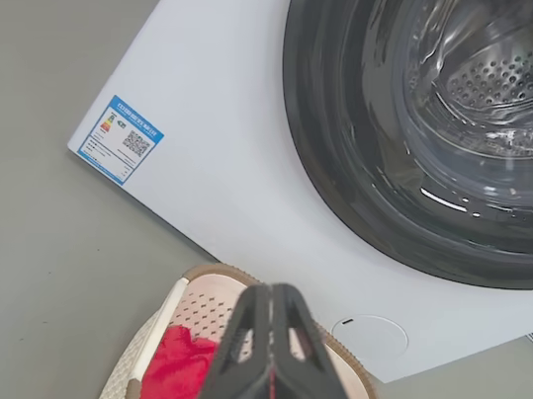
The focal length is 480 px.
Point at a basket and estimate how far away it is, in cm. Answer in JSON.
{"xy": [206, 291], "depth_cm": 52.0}
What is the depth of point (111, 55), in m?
0.77
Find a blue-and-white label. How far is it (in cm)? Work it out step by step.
Position in the image: (123, 138)
Edge pixels: (96, 124), (142, 161)
Apparent size = sqrt((142 - 96)^2 + (161 - 124)^2) = 59 px
Physical size ≈ 6.8 cm
Distance = focal length * physical size / apparent size = 480 * 6.8 / 59 = 55.3 cm
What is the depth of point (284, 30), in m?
0.44
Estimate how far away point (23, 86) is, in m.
0.63
